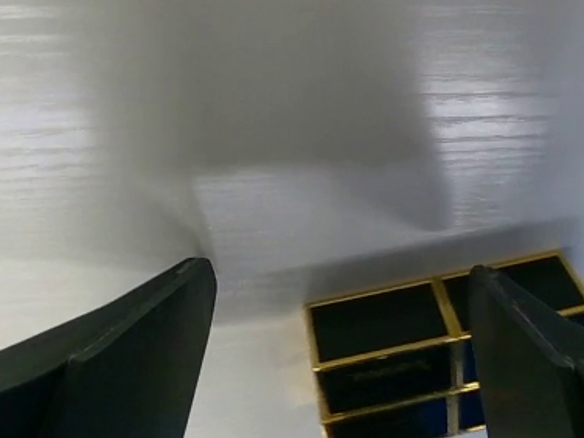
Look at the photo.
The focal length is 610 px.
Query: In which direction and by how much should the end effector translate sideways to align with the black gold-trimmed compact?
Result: Right: 13 mm.
